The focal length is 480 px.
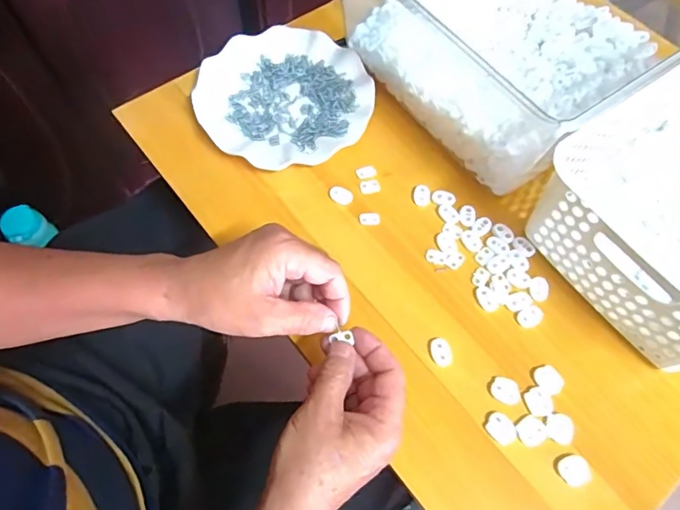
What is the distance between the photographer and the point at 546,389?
39.9 cm

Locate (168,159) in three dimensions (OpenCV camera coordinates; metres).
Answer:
(-0.175, -0.098, 0.492)

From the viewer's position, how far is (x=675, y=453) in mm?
377

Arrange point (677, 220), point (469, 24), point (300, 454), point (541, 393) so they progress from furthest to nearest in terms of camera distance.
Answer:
1. point (469, 24)
2. point (677, 220)
3. point (541, 393)
4. point (300, 454)

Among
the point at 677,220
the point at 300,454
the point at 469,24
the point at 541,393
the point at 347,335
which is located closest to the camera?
the point at 300,454

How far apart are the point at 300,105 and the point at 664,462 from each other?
462 millimetres

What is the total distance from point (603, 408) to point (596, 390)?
0.015m

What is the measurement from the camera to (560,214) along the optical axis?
15.67 inches

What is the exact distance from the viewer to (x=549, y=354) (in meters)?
0.413

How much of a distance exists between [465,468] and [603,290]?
0.605ft

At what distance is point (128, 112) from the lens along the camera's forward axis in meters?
0.508

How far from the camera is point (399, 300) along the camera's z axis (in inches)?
16.95

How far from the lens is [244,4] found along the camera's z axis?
2.886ft

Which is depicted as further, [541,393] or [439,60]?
[439,60]

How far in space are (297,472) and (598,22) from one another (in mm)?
562

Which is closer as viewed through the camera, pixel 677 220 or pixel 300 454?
pixel 300 454

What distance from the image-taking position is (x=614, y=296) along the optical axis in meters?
0.390

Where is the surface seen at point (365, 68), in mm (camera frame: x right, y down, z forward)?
(28, -206, 529)

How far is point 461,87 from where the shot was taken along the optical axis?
0.477m

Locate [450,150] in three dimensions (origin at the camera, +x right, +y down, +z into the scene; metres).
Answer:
(0.112, -0.107, 0.489)

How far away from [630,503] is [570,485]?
0.146ft

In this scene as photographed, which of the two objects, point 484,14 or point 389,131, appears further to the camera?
point 484,14

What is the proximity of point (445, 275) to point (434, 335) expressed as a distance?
5.9 cm
